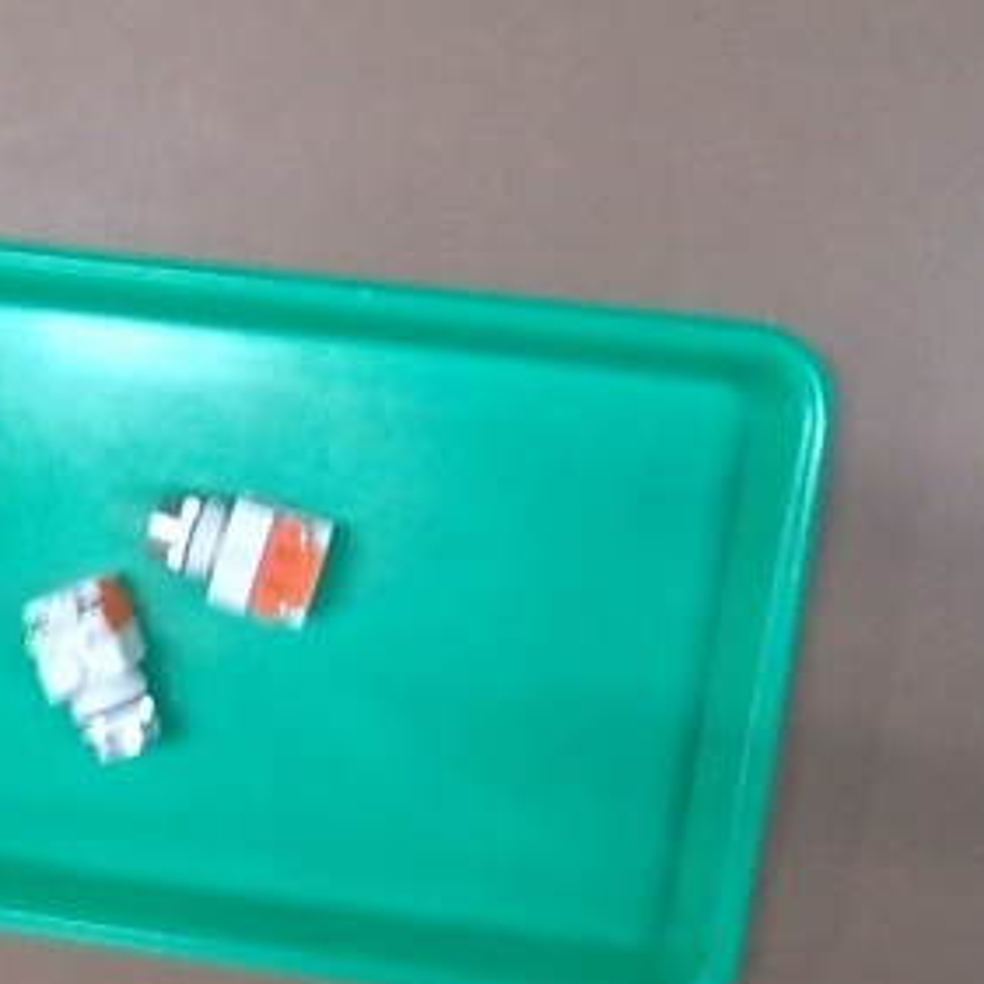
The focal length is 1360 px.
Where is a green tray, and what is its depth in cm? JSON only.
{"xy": [484, 786], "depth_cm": 50.8}
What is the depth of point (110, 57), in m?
0.48
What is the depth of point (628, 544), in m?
0.49
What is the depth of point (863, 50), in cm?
45.8
